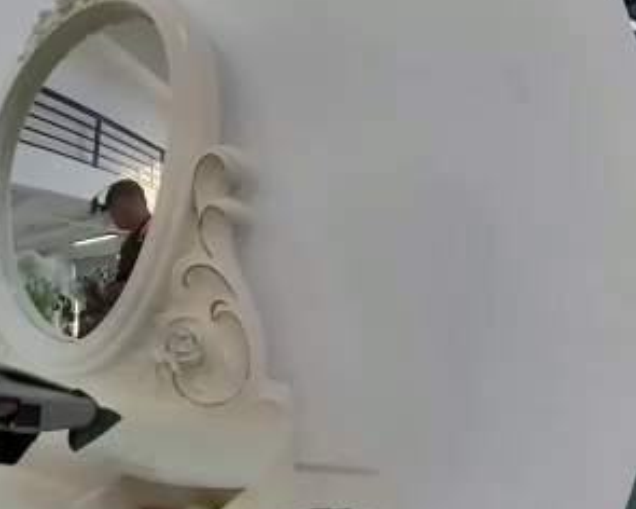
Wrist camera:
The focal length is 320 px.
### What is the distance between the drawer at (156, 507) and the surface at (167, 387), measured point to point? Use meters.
0.160 meters

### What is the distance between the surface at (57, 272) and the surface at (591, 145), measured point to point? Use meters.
0.953 meters

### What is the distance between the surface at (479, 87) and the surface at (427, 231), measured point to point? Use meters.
0.216 meters

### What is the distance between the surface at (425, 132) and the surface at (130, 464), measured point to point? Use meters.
0.504 meters

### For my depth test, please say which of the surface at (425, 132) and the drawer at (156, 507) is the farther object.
The surface at (425, 132)

